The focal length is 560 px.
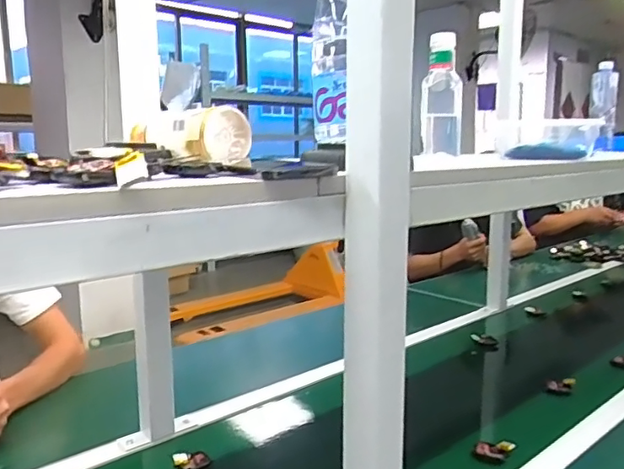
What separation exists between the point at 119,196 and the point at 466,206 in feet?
4.675

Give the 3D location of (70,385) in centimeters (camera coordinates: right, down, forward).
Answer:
(-44.8, 28.1, 104.7)

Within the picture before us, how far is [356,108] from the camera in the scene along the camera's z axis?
1.521ft

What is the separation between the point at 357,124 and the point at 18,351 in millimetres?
946

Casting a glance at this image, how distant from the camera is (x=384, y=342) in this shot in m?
0.483

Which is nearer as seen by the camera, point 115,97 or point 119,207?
point 119,207

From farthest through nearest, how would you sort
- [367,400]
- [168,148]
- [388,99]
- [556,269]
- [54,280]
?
[556,269], [168,148], [367,400], [388,99], [54,280]

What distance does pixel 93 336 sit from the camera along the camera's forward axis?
2.617 m

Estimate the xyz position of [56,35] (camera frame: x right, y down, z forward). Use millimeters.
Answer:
(-1098, -859, 2430)

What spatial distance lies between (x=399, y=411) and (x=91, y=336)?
2.391 meters

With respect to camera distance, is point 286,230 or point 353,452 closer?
point 286,230

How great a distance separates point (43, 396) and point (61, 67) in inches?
75.28

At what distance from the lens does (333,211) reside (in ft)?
1.586

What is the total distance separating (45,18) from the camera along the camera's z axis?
2.421 meters

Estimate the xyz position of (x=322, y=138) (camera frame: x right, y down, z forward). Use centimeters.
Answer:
(1.1, -10.2, 60.4)

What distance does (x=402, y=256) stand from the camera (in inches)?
19.02

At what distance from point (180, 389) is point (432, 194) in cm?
117.6

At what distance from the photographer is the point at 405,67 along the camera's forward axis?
1.499 ft

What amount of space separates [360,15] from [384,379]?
11.90 inches

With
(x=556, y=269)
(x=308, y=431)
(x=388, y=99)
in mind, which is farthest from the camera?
(x=556, y=269)

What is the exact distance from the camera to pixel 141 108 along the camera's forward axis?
76.4cm

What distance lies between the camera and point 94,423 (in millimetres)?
1081
